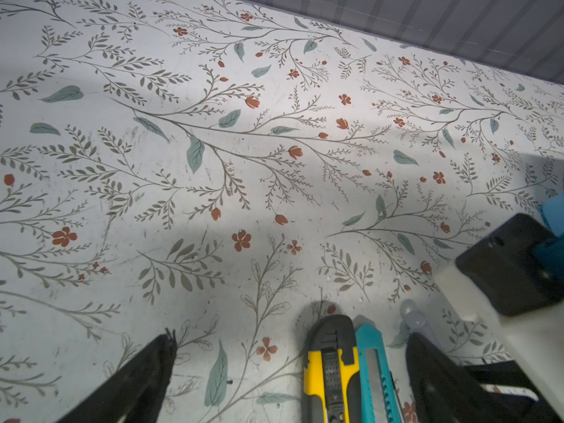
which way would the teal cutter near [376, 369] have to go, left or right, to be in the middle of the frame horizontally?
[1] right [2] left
[2]
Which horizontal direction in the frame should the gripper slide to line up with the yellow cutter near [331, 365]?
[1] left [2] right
[2]
